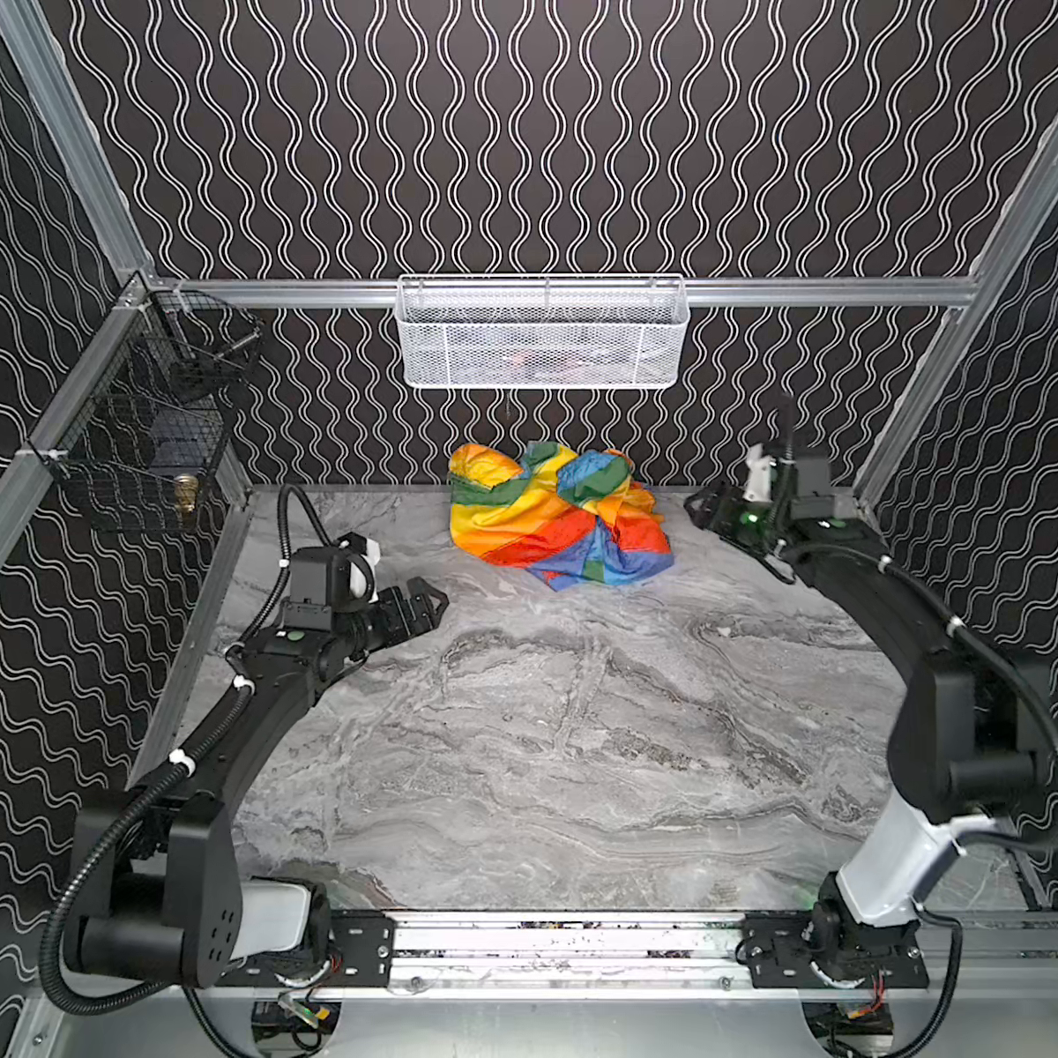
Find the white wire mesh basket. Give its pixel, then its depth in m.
(536, 332), 0.616 m
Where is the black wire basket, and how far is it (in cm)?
(137, 450), 94.5 cm
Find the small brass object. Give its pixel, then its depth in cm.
(184, 484), 82.7 cm
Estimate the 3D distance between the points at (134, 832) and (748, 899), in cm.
67.9
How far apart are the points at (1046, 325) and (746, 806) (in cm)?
72.7
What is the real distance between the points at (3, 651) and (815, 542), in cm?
84.9
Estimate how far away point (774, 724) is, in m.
0.938
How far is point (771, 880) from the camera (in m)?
0.810
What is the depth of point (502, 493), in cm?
112.3
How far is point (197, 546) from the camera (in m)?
1.125
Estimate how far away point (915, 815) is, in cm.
52.3
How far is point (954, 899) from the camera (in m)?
0.793
